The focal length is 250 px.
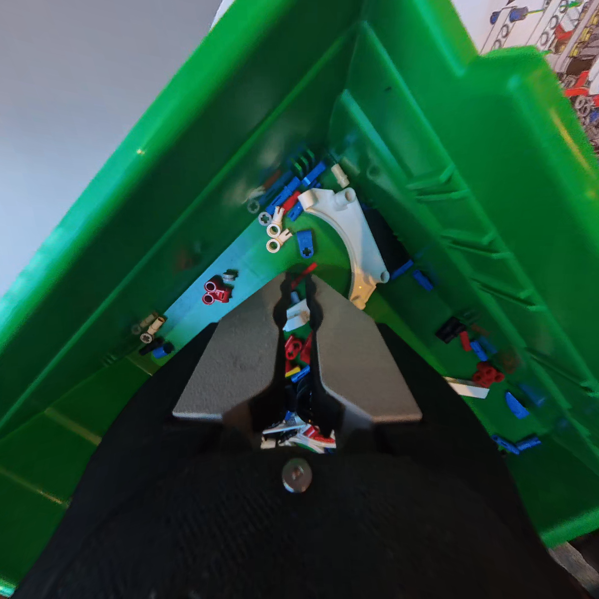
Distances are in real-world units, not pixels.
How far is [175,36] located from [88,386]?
0.612ft

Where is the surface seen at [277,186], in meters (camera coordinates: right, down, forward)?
(-0.011, -0.055, 0.122)

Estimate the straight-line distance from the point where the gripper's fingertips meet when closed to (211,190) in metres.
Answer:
0.085

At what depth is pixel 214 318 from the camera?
0.539ft

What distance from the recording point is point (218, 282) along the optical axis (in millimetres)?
155

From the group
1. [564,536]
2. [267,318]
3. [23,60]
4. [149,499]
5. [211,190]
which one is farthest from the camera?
[564,536]

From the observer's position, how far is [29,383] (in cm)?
8.7

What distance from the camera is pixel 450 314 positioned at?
0.162 meters

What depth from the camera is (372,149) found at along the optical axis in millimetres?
91

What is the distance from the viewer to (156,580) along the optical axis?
0.038 meters

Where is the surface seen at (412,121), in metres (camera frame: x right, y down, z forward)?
(0.030, -0.047, 0.066)

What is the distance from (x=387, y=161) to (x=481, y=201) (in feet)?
0.119

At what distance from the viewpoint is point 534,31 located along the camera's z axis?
0.105m

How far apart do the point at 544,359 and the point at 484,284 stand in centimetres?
4.4

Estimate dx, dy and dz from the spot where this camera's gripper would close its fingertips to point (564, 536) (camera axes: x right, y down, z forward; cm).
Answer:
(17.0, 16.7, 0.9)

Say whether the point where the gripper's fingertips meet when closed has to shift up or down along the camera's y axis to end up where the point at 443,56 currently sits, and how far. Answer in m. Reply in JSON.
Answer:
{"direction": "up", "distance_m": 0.031}

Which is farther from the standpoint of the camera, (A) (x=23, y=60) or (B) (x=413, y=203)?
(A) (x=23, y=60)

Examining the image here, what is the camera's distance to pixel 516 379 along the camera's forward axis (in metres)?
0.155

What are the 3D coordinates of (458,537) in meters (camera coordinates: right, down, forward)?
(0.027, 0.040, 0.042)

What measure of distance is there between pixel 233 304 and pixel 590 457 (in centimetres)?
23.5

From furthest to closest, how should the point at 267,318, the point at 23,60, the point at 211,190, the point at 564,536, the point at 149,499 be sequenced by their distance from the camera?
the point at 564,536, the point at 23,60, the point at 267,318, the point at 211,190, the point at 149,499

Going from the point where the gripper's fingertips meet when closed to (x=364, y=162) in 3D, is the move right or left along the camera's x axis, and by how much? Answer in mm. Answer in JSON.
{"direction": "right", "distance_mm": 27}

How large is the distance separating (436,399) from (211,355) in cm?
6.8

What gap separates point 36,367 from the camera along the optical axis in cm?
8.2

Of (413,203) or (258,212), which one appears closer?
(413,203)

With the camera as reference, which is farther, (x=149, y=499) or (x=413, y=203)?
(x=413, y=203)

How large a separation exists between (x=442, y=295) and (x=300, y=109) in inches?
5.08
